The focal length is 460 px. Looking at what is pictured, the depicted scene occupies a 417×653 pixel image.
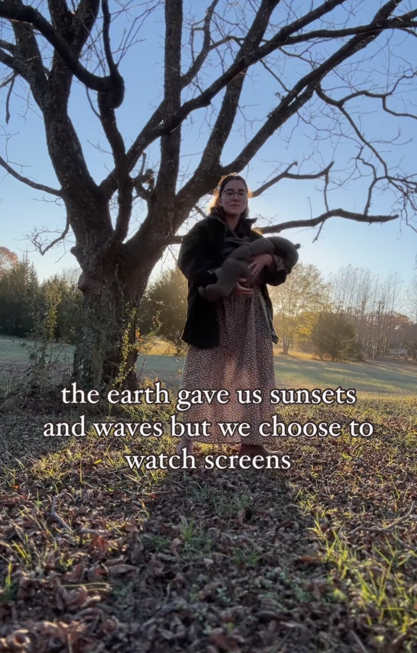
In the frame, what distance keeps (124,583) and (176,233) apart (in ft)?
12.1

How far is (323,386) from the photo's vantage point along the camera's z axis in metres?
9.59

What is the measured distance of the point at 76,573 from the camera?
4.83ft

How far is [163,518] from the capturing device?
195 centimetres

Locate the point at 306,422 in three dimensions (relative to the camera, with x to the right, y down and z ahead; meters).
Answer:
(0.86, 0.84, 4.03)

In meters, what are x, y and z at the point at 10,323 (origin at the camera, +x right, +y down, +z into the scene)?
(-7.58, -0.13, 17.59)

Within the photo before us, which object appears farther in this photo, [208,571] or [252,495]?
[252,495]

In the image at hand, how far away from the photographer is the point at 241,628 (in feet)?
4.00

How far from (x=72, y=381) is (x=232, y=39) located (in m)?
4.12

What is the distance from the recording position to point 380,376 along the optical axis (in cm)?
1703

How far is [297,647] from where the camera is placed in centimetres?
115

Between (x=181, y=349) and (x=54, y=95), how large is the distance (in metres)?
2.93

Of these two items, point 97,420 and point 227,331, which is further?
point 97,420

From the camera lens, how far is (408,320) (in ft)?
117

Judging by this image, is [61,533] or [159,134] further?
[159,134]

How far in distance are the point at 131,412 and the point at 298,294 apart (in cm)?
2309

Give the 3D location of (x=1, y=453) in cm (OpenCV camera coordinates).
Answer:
(-133, 81, 295)

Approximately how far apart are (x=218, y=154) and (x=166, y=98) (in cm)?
76

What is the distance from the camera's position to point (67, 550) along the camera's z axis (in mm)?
1645

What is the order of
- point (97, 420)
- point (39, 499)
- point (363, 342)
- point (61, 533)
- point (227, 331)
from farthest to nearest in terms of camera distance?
point (363, 342) > point (97, 420) > point (227, 331) > point (39, 499) > point (61, 533)

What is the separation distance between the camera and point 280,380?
10.3 m

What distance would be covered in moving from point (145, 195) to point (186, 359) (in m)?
2.42

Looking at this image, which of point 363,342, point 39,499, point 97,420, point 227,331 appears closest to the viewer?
point 39,499
